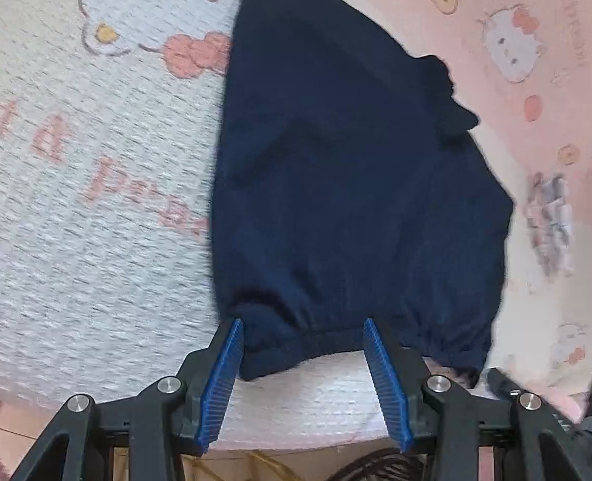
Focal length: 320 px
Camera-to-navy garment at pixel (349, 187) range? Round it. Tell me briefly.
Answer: Close to 20 cm.
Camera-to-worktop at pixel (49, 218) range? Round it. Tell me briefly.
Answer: Close to 12 cm.
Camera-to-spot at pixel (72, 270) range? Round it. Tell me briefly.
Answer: Close to 12 cm.
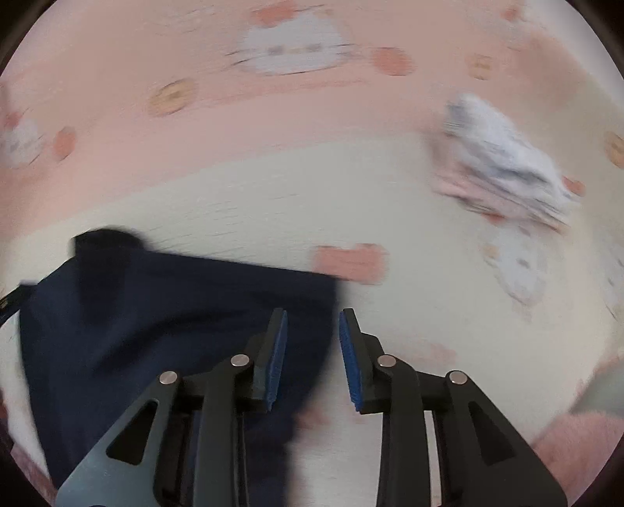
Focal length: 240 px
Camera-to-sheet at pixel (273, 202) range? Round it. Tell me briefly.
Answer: Close to 23 cm.
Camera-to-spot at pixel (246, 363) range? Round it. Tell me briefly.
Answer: Close to 7 cm.
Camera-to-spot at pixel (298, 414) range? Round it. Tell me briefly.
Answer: Close to 15 cm.
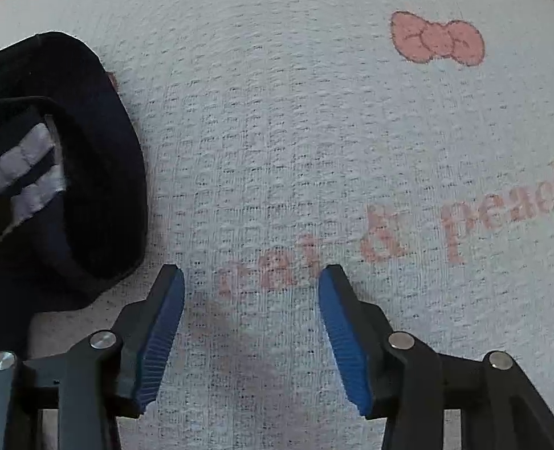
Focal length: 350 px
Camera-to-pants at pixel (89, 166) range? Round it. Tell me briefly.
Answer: Close to 13 cm.
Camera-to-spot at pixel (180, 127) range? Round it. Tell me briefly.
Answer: Close to 15 cm.
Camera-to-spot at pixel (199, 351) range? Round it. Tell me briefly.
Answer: Close to 13 cm.
